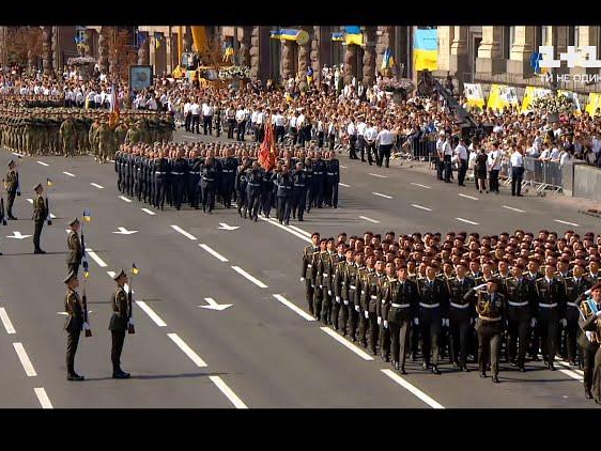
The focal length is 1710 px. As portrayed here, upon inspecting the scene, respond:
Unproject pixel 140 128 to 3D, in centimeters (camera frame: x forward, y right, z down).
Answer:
(5431, -507, -307)

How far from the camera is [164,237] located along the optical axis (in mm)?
37476

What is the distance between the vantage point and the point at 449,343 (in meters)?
23.8

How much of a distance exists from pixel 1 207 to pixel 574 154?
665 inches

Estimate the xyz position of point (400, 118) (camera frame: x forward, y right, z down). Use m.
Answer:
(53.88, 3.15, -3.38)

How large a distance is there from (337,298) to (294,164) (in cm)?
1482

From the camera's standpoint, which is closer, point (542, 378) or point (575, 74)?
point (542, 378)

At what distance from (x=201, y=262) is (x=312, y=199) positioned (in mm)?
8501

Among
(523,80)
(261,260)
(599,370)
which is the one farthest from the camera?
(523,80)

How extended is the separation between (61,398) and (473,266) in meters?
6.01

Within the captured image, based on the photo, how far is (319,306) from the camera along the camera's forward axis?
27.2 metres

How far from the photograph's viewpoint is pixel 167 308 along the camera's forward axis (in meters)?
28.6

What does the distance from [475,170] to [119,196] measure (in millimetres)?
9577

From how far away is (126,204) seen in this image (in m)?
43.8

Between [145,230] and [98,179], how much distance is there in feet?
39.2

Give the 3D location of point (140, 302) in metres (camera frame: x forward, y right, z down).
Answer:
(29.14, -2.72, 1.32)

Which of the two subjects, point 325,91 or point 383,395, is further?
point 325,91

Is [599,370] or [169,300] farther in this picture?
[169,300]

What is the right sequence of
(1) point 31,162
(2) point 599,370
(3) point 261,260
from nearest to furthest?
(2) point 599,370 → (3) point 261,260 → (1) point 31,162

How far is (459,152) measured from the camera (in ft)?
155

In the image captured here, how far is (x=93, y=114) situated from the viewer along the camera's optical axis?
2282 inches

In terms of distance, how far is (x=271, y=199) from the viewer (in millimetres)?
40186

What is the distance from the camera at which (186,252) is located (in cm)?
3513
